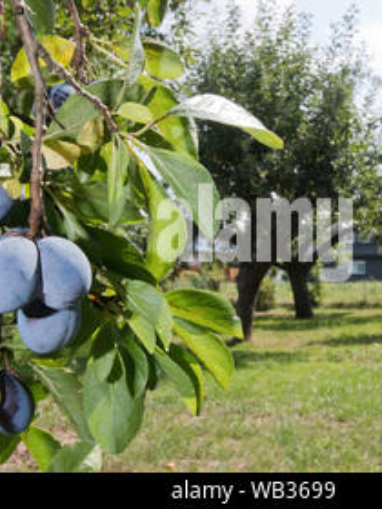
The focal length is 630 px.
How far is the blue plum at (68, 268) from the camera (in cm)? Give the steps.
Endpoints: (61, 237), (61, 309)
Actual size: about 5.4 cm
Apparent size = 309 - 237 = 72 px
Distance from the camera = focal length * actual size / apparent size = 630 * 5.4 / 72 = 47.2 cm
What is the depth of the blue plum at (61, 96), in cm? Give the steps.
Endpoints: (51, 107), (72, 86)
Actual size: about 3.1 cm
Apparent size = sqrt((72 - 51)^2 + (107 - 86)^2) = 30 px
Distance from the camera = focal length * actual size / apparent size = 630 * 3.1 / 30 = 65.1 cm
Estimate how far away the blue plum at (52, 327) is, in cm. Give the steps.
Endpoints: (17, 327), (79, 327)
Actual size: about 5.0 cm
Apparent size = 79 - 17 = 62 px
Distance from the camera = focal length * actual size / apparent size = 630 * 5.0 / 62 = 50.8 cm
